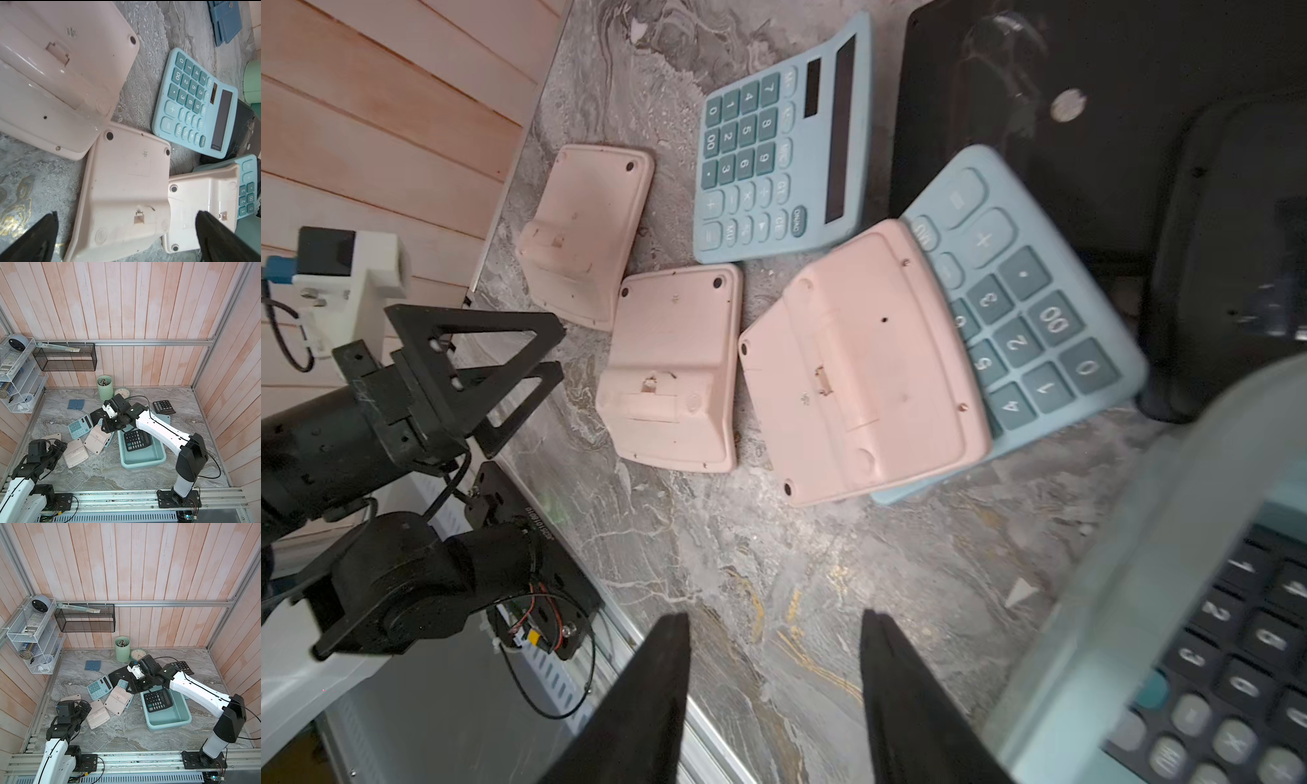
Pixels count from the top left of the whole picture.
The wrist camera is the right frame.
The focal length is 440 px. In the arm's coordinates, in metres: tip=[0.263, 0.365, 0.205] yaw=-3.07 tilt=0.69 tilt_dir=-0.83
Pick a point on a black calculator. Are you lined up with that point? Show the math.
Black calculator: pixel (1296, 678)
Where the gripper would land if lowered vertically: (927, 495)
Offset right in the picture ≈ 0.139 m
Offset up in the picture ≈ -0.048 m
Picture right, in the arm's axes = (cos(yaw), sin(yaw)) = (cos(-3.07), sin(-3.07)) = (-0.997, -0.072)
Picture up, in the arm's axes = (-sin(yaw), cos(yaw)) = (0.072, -0.997)
Move = offset right × picture right + offset up × picture up = 0.139 × (-0.997, -0.072) + (-0.048) × (0.072, -0.997) = (-0.142, 0.038) m
Target = tip + move = (0.263, 0.365) + (-0.142, 0.038) = (0.121, 0.403) m
Distance to move = √((-0.142)² + 0.038²) = 0.147 m
Lined up (within 0.02 m)? 0.147 ≥ 0.02, so no
